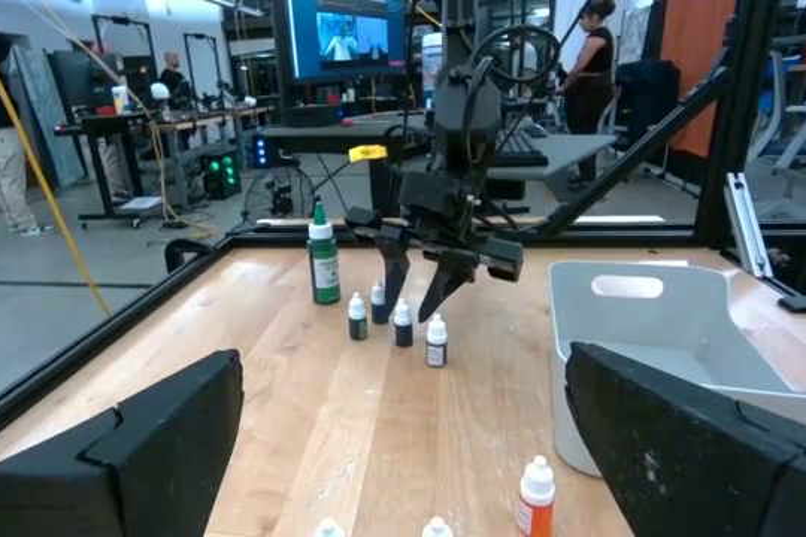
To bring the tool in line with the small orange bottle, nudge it right.
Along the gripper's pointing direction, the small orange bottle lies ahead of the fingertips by 10.8 centimeters.
